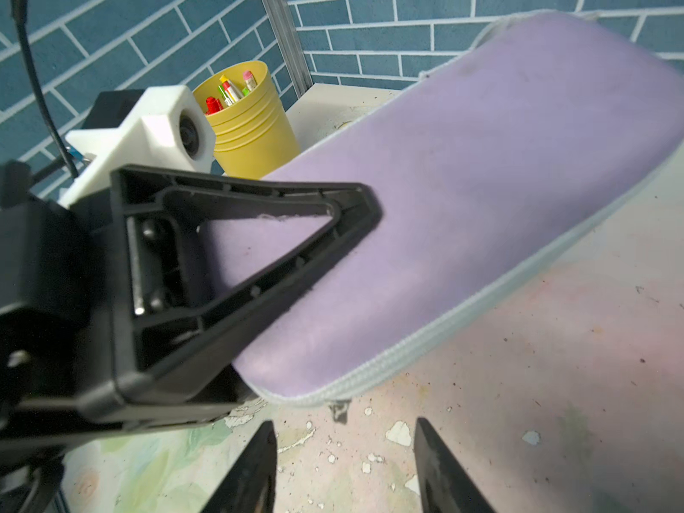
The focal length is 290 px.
Prompt: From where this photo was taken, how far away is the spot at pixel [551, 457]?
Response: about 0.214 meters

Prompt: Range to the spot at pixel [336, 196]?
Response: about 0.101 meters

Prompt: Say which is more distant from the camera: the spot at pixel [484, 157] or the spot at pixel [192, 106].
Response: the spot at pixel [192, 106]

Prompt: Find the distance between the spot at pixel [188, 107] and the camera.
Response: about 0.139 meters

